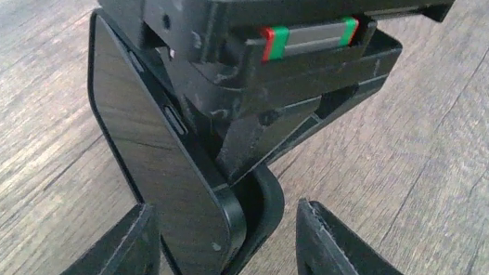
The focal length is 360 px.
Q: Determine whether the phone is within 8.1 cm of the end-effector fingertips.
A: Yes.
